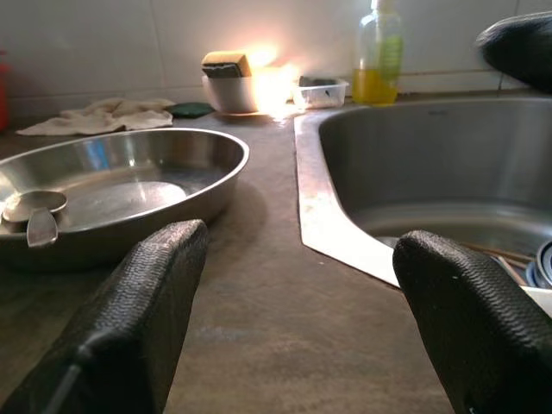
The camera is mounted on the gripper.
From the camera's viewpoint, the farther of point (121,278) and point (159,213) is point (159,213).
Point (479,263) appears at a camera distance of 73mm.
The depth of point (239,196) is 258mm.
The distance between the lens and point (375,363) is 119mm.
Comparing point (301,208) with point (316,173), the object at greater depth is point (316,173).
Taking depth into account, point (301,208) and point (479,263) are 161mm apart.
